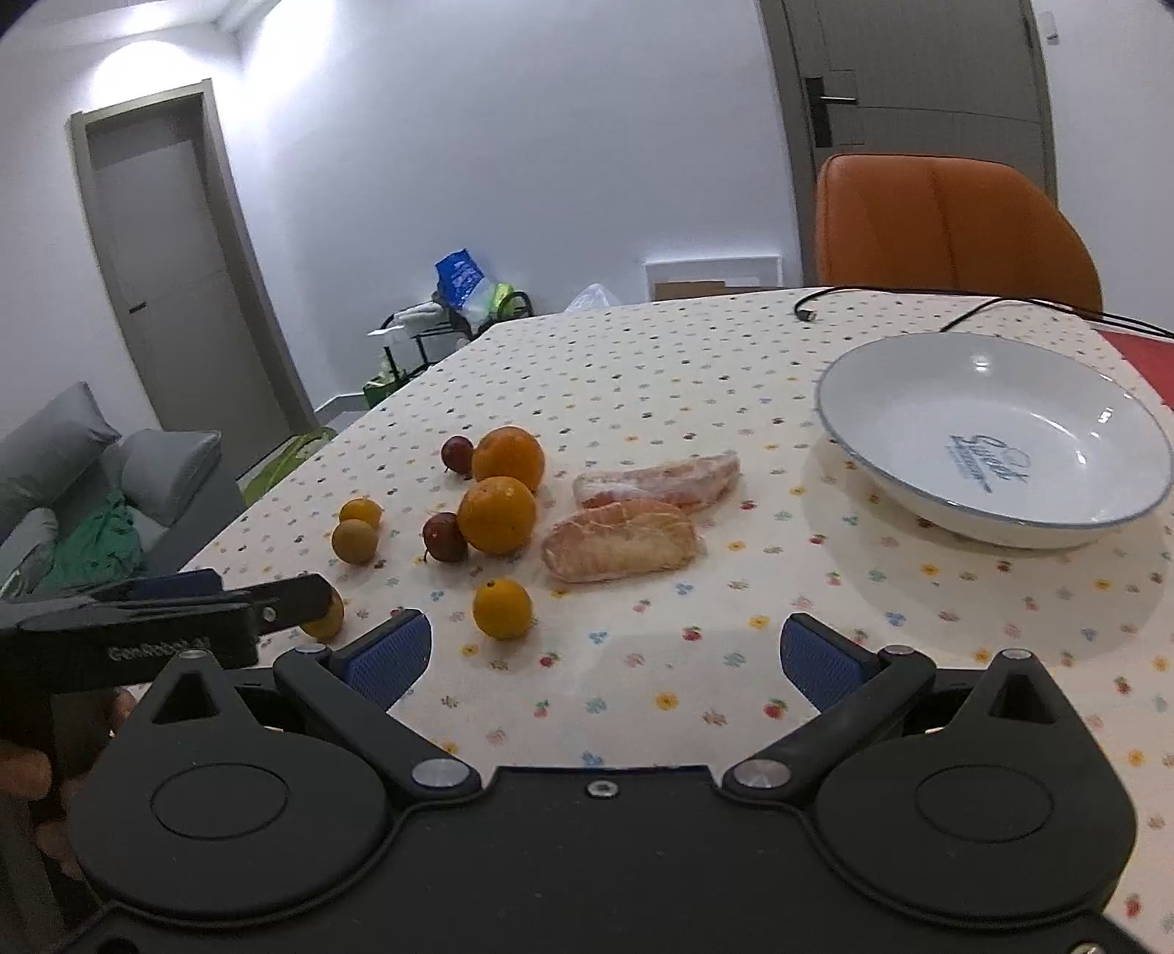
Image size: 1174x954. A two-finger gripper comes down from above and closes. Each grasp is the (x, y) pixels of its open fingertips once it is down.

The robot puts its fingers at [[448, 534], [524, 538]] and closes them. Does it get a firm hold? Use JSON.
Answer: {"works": false, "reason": "too_narrow"}

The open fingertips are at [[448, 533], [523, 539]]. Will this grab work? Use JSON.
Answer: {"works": false, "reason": "finger_hits_object"}

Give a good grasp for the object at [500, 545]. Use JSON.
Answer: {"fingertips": [[418, 545], [556, 522]]}

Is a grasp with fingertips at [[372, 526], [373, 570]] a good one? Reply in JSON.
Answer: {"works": false, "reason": "blocked"}

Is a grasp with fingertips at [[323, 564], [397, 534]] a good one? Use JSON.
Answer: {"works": true}

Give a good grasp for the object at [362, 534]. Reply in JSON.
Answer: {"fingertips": [[314, 580], [404, 523]]}

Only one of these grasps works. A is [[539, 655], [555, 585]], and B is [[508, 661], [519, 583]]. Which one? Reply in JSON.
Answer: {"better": "B", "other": "slips"}

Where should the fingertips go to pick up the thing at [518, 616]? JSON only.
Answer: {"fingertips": [[436, 662], [581, 585]]}

